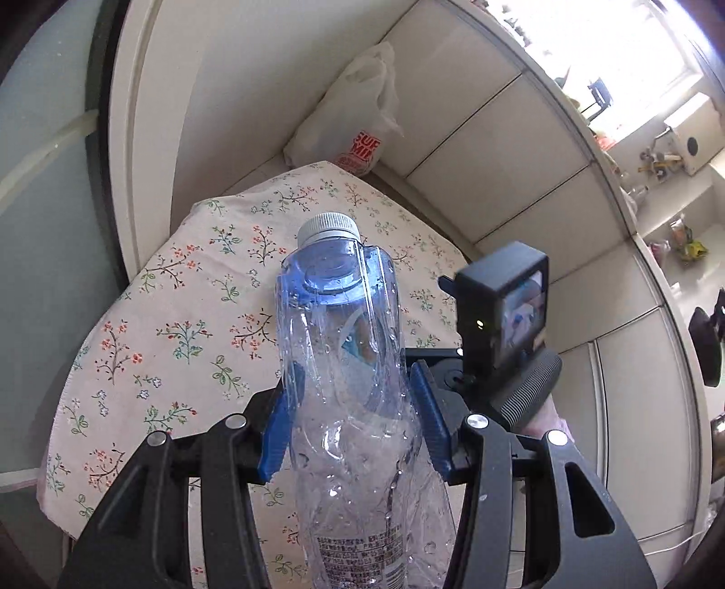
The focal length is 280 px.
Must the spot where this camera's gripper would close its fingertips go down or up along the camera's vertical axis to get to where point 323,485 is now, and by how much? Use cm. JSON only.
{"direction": "down", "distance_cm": 3.0}

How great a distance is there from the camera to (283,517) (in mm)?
210

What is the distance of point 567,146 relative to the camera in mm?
651

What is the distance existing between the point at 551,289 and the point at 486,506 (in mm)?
1354

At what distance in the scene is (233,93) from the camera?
0.337 meters

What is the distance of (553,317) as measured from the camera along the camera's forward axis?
976mm

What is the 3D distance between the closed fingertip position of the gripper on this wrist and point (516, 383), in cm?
10.5

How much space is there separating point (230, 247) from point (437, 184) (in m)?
0.891

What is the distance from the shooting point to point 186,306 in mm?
250

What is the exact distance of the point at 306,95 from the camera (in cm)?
59.5

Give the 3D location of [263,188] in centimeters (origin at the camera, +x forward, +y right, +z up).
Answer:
(37.7, -14.0, 16.7)

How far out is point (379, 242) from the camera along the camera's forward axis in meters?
0.463

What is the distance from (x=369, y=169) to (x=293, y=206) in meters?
0.603

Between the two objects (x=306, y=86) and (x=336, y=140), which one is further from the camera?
(x=336, y=140)

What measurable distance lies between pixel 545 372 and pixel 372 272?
0.476 ft

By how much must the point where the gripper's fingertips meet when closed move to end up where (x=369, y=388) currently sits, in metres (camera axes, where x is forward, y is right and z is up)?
(-0.031, 0.005, 0.002)

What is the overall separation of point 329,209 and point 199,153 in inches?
10.63

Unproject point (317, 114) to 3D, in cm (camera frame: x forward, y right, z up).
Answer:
(69.5, -11.6, 55.1)

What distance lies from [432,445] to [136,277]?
303 millimetres

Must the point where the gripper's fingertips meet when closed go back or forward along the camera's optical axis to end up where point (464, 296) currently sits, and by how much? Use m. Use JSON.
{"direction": "forward", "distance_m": 0.019}

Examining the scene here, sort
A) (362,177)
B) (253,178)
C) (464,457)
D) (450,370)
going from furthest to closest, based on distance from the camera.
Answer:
(362,177)
(253,178)
(450,370)
(464,457)

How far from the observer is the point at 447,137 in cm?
81.9

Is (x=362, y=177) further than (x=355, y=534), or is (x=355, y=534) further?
(x=362, y=177)

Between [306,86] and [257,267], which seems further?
[306,86]

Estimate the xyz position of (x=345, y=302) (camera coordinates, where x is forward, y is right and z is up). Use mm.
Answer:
(113, -4, -1)

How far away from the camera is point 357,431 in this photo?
0.295ft

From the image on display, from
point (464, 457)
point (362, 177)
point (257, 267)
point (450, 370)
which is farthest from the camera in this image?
point (362, 177)
